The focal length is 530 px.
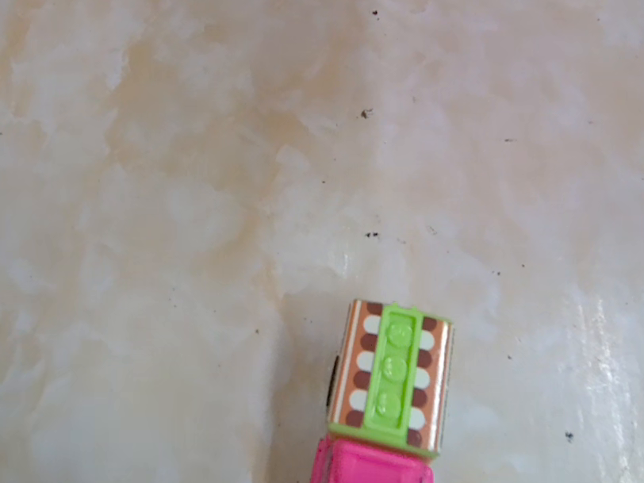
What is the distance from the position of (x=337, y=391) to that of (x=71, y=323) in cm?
8.8

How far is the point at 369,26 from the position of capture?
208 millimetres

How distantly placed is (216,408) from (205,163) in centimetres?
7.7

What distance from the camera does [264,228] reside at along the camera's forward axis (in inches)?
6.80

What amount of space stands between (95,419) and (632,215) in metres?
0.174

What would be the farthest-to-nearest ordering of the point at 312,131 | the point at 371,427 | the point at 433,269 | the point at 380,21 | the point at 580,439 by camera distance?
the point at 380,21, the point at 312,131, the point at 433,269, the point at 580,439, the point at 371,427

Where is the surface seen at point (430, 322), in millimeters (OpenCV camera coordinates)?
(25, 17, 125)

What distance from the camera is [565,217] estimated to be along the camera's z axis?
173 millimetres

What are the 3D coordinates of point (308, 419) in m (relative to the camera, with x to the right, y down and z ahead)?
(-0.004, 0.046, 0.149)

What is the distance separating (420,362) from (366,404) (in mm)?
15

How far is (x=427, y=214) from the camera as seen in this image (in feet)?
0.570

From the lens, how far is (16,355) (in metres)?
0.157

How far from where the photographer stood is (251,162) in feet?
0.599

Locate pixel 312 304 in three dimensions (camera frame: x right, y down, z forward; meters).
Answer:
(-0.003, 0.017, 0.162)

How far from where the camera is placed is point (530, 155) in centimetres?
18.3

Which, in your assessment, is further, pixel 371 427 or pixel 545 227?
pixel 545 227

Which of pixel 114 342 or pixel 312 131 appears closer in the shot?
pixel 114 342

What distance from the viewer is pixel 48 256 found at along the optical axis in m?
0.169

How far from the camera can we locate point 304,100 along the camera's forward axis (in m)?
0.193

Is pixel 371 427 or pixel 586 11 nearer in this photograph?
pixel 371 427

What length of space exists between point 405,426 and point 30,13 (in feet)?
0.678

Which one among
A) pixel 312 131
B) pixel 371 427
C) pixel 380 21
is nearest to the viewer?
pixel 371 427

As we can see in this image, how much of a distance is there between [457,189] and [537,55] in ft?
0.219
